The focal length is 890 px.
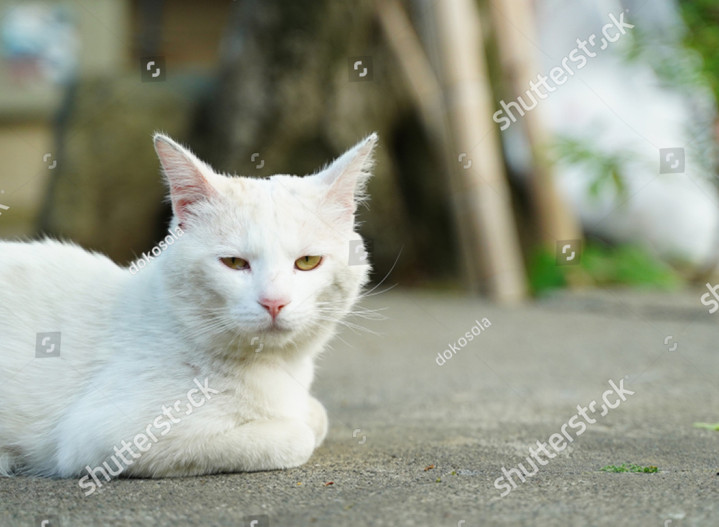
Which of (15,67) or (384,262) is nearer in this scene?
(384,262)

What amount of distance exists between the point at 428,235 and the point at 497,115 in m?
0.94

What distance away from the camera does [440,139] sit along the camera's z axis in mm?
5673

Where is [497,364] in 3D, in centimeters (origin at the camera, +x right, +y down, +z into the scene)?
(62, 45, 399)

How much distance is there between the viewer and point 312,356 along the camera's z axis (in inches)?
99.7

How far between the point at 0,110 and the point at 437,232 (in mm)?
4677

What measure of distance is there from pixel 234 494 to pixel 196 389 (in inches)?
12.8

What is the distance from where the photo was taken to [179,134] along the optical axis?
6.18m

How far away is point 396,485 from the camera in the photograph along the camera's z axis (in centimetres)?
222

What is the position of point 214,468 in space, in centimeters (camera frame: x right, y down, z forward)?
(-38, 53, 230)

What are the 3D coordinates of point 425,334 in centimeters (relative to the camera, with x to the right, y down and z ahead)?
(34, 37, 462)

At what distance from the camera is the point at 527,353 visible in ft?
13.6

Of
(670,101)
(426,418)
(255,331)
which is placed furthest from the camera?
(670,101)

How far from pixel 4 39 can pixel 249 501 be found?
24.5 ft

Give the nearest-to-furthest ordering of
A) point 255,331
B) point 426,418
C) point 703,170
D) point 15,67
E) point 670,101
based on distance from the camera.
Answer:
point 255,331
point 426,418
point 703,170
point 670,101
point 15,67

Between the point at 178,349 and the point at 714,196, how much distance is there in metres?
4.63

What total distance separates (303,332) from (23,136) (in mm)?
7111

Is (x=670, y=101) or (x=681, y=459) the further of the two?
(x=670, y=101)

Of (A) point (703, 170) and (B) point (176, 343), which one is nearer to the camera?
(B) point (176, 343)

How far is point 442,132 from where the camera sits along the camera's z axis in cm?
564

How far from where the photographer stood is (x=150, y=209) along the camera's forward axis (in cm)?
620

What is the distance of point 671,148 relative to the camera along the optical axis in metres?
4.79

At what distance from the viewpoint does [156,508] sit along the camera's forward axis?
6.67ft
